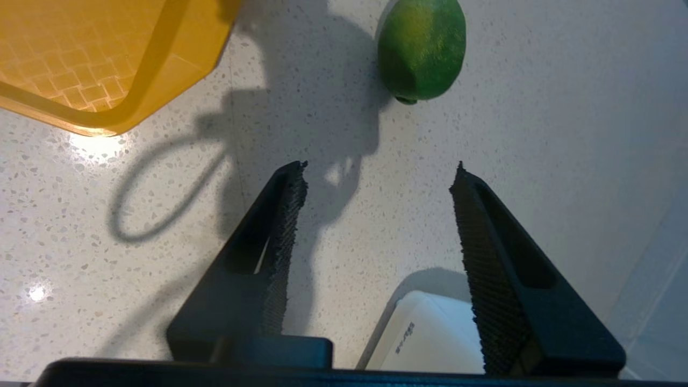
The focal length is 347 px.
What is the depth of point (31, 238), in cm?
22.1
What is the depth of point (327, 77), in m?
0.27
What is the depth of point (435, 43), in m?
0.24
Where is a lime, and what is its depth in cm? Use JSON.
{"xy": [421, 49], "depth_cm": 24.0}
